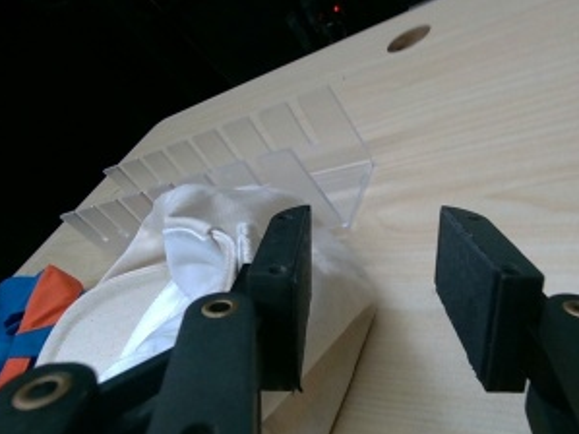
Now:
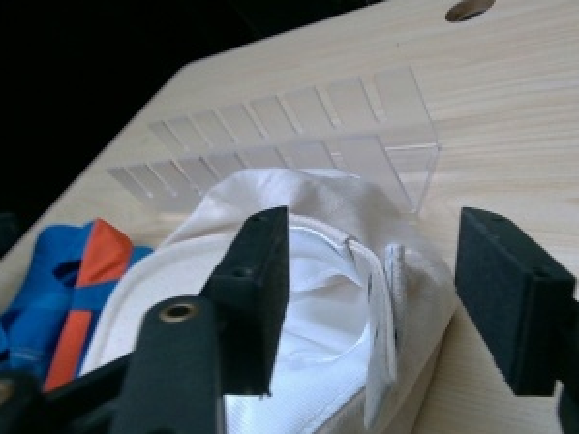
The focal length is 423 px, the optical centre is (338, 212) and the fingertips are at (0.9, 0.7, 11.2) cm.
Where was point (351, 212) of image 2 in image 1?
[245, 216]
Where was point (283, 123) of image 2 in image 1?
[226, 154]
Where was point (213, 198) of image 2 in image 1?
[147, 229]
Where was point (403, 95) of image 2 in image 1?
[330, 115]
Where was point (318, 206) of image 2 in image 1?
[209, 212]
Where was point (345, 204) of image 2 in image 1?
[241, 209]
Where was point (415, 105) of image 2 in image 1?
[342, 124]
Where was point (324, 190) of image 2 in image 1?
[220, 198]
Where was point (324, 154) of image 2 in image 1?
[248, 173]
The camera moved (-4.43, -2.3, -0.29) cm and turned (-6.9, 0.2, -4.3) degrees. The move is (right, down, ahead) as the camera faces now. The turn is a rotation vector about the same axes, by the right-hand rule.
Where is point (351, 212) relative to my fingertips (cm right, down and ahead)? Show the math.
Same point in image 1: (245, 216)
Lens distortion: small
Corrected for the turn = (245, 216) rotated by (6.9, -0.2, 4.3) degrees = (245, 158)
Disparity in x = 245 - 351 = -106 px
Pixels from centre = 245 - 338 = -93 px
Depth = (focal length * move right - pixels from centre * move ahead) / disparity = (423 * (-4.43) - (-93) * (-0.29)) / (-106) = (-1873.89 - 26.97) / (-106) = -1900.86 / (-106) = 17.9 cm
Right of the camera = (x - centre x) * depth / focal length = (351 - 338) * 17.9 / 423 = 0.6 cm
Down from the camera = (y - centre y) * depth / focal length = (212 - 212) * 17.9 / 423 = 0.0 cm
From the fingertips = (right, down, depth) - fingertips = (0.6, 0.0, 17.9) - (0.9, 0.7, 11.2) = (-0.3, -0.7, 6.7) cm
If I closed now, would that point be between the fingertips? no
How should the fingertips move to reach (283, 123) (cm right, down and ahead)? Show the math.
Same point in image 1: (226, 154)
Lens distortion: small
Corrected for the turn = (226, 154) rotated by (6.9, -0.2, 4.3) degrees = (228, 92)
Disparity in x = 228 - 283 = -55 px
Pixels from centre = 228 - 338 = -110 px
Depth = (focal length * move right - pixels from centre * move ahead) / disparity = (423 * (-4.43) - (-110) * (-0.29)) / (-55) = (-1873.89 - 31.9) / (-55) = -1905.79 / (-55) = 34.7 cm
Right of the camera = (x - centre x) * depth / focal length = (283 - 338) * 34.7 / 423 = -4.5 cm
Down from the camera = (y - centre y) * depth / focal length = (123 - 212) * 34.7 / 423 = -7.3 cm
From the fingertips = (right, down, depth) - fingertips = (-4.5, -7.3, 34.7) - (0.9, 0.7, 11.2) = (-5.4, -8.0, 23.5) cm
If I closed now, would that point be between the fingertips? no
